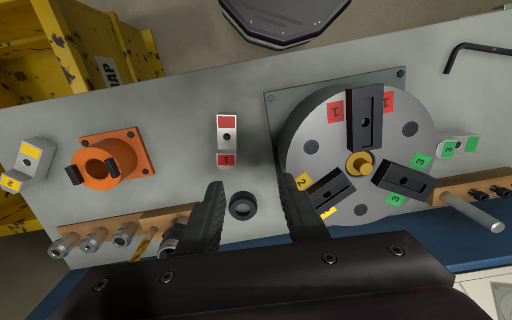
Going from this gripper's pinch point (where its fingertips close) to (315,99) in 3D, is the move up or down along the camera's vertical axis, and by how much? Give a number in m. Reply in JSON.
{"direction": "up", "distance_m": 0.086}

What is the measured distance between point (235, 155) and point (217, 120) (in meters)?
0.047

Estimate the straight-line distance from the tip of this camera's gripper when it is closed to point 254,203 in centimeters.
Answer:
14.5

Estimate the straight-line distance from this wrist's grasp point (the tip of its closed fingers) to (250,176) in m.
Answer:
0.144

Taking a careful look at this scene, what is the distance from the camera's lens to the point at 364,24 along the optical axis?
97.9 centimetres

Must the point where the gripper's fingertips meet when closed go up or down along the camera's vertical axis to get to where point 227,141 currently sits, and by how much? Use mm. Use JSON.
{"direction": "up", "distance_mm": 45}

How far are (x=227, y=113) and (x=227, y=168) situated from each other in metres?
0.067

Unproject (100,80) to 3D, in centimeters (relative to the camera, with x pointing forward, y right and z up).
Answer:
(58.4, -42.7, 21.8)

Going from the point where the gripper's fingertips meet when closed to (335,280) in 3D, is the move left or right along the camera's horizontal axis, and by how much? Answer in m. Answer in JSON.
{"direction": "right", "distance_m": 0.025}

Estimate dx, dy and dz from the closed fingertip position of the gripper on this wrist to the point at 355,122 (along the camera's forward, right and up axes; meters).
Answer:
(0.034, 0.095, 0.056)

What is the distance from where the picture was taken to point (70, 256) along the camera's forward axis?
1.134 feet

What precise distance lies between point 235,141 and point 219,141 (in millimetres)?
20

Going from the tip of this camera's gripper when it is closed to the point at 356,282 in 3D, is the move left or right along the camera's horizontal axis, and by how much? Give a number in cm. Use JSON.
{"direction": "right", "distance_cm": 3.0}

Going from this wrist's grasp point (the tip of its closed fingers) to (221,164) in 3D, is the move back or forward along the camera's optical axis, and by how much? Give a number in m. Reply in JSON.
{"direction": "forward", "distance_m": 0.095}

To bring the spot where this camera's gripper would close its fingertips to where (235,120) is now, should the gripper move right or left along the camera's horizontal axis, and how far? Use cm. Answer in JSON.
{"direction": "left", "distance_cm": 2.1}

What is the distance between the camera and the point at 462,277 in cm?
24.1

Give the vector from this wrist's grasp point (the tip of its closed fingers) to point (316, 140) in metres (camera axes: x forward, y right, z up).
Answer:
(0.053, 0.064, 0.042)

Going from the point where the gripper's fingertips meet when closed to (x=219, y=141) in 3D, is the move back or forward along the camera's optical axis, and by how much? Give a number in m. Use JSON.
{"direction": "forward", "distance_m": 0.100}

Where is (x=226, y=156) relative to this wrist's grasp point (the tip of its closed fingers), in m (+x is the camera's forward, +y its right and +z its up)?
(0.092, -0.032, 0.026)

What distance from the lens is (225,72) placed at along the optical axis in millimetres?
256
